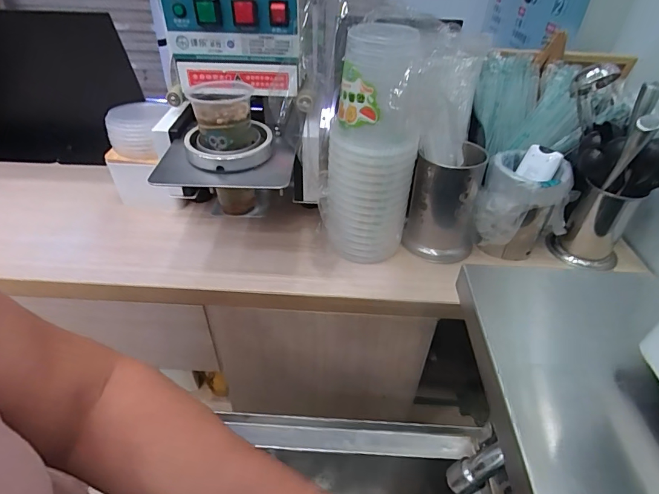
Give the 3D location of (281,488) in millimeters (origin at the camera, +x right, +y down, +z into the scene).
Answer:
(-39, 195, 322)

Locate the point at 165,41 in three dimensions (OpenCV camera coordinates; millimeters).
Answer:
(-236, -296, 574)

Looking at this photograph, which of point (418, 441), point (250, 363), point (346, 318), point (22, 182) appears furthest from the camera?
point (22, 182)

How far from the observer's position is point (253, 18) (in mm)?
520

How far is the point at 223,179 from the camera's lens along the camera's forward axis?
0.519 metres

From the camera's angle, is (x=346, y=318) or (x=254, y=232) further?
(x=254, y=232)

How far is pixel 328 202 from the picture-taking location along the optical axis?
0.591 metres

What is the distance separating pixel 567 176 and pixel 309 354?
48.9cm

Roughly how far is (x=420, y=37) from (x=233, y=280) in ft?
1.407

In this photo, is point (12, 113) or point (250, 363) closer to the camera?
point (250, 363)

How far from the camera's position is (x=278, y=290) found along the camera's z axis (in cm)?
58.0

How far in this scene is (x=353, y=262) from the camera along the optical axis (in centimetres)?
63.2

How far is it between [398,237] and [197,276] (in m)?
0.320

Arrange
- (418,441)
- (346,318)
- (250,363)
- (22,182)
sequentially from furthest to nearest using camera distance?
(22,182) → (250,363) → (346,318) → (418,441)

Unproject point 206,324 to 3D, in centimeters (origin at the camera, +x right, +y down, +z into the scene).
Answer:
(-19.3, 12.2, 62.6)

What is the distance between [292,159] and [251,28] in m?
0.179

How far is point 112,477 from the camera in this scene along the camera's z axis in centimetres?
29.6

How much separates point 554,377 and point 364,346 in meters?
0.393

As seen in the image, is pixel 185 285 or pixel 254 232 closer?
pixel 185 285

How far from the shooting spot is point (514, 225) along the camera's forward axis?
0.606 metres

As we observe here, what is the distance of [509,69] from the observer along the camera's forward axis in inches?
28.01

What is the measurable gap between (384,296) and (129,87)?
593 mm

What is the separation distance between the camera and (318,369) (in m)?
0.690
